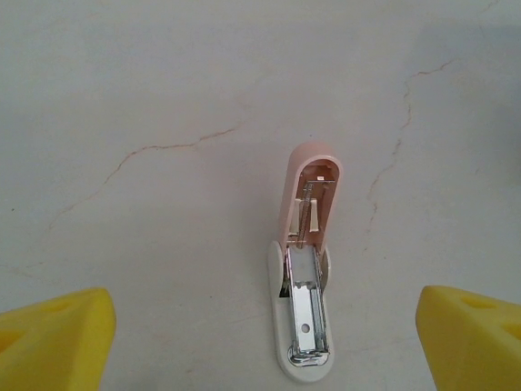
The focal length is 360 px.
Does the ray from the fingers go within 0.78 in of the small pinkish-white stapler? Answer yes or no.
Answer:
no
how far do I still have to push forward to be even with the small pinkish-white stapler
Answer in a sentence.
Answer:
Ignoring sideways offset, the small pinkish-white stapler is ahead of the fingertips along the gripper's axis by 2.9 in.
